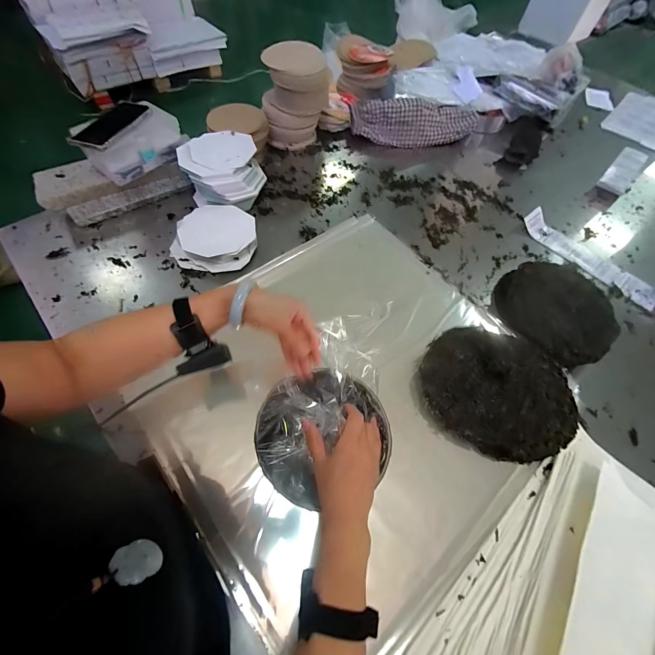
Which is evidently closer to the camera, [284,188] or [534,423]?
[534,423]

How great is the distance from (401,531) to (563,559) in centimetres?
20.8

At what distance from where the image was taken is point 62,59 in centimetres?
175.6

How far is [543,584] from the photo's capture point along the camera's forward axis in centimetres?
41.4

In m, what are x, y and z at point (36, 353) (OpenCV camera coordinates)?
(-0.297, 0.026, 0.317)

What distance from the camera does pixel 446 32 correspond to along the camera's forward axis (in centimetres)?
142.9

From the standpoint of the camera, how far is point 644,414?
0.582 metres

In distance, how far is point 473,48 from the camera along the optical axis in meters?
1.293

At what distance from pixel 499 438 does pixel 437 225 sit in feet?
1.638

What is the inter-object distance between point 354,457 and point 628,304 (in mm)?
713

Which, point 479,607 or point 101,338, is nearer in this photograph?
point 101,338

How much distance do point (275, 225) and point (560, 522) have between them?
0.731 metres

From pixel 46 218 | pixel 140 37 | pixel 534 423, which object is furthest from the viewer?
pixel 140 37

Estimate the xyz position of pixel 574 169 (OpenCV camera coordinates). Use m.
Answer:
(0.708, -0.455, 0.928)

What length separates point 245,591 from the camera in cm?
39.3

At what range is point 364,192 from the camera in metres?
0.821

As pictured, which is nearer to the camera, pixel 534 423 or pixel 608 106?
pixel 534 423

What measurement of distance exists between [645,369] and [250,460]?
732 mm

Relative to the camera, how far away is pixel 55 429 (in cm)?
41.8

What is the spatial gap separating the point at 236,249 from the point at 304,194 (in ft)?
0.846

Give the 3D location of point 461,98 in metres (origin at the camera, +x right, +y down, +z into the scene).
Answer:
(0.391, -0.669, 0.927)

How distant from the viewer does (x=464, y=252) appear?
73.0cm

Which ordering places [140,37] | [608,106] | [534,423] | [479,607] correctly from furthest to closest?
1. [140,37]
2. [608,106]
3. [534,423]
4. [479,607]
